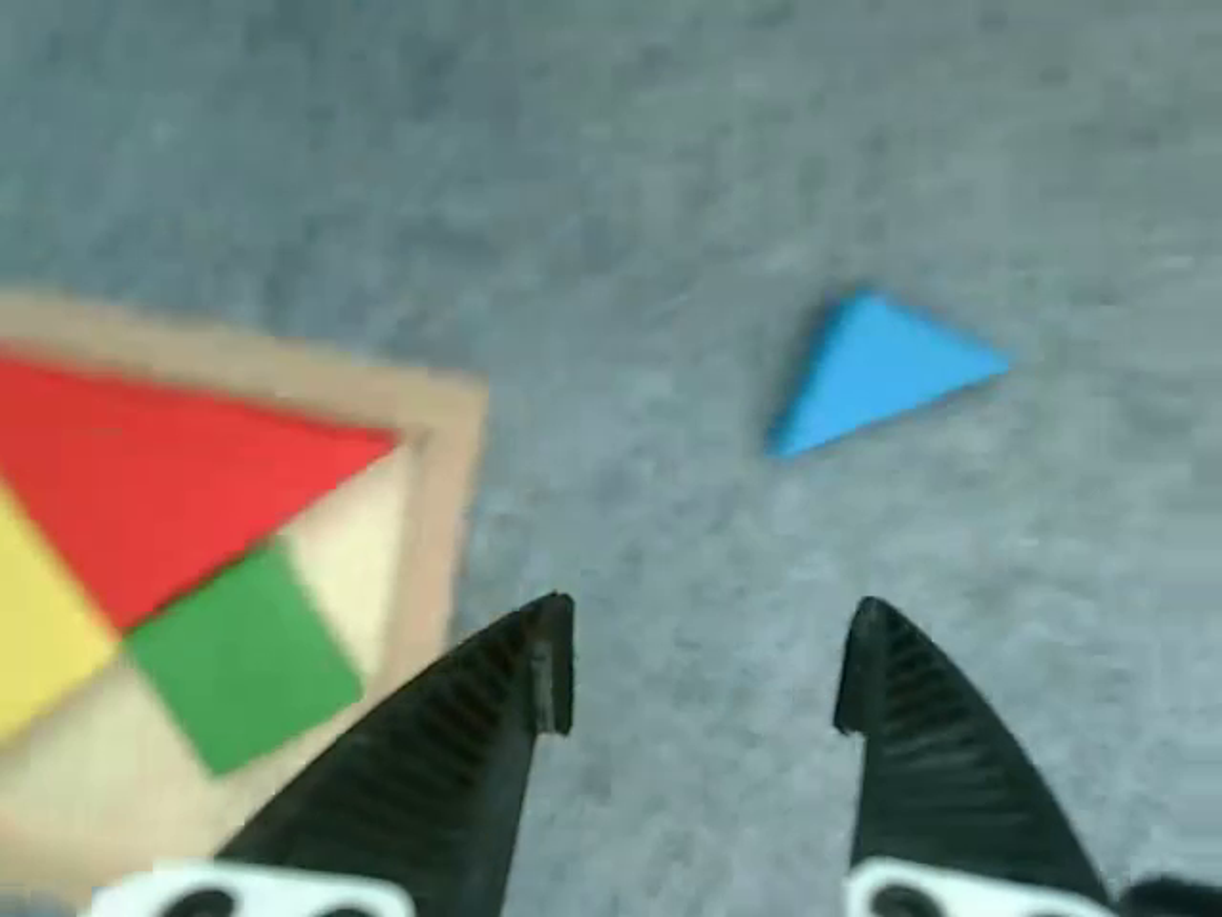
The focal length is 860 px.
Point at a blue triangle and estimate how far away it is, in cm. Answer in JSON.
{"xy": [884, 362], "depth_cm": 16.2}
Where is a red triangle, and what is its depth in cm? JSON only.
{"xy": [149, 482], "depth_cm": 16.6}
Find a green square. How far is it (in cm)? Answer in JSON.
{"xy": [239, 658], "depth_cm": 17.2}
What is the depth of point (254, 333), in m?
0.164
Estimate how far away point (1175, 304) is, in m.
0.168
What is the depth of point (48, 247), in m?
0.165
